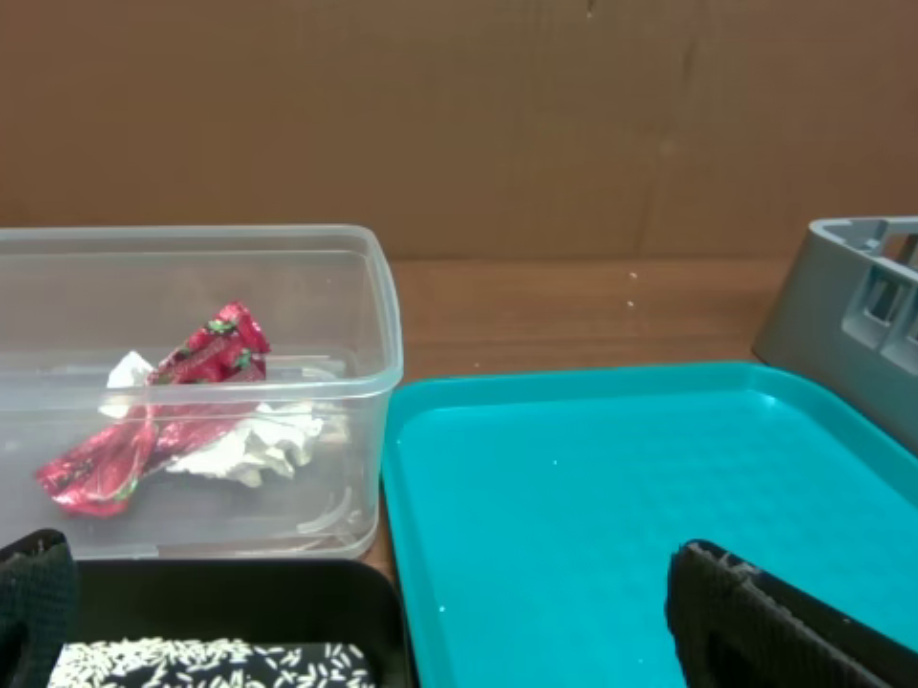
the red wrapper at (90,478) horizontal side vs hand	left
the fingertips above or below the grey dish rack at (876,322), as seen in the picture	below
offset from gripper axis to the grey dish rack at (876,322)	right: 12 in, down: 3 in
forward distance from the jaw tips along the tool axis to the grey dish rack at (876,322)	11 in
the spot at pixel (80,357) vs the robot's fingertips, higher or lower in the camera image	higher
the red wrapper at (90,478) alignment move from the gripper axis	left: 5 in, down: 4 in
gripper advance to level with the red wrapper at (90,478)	6 in
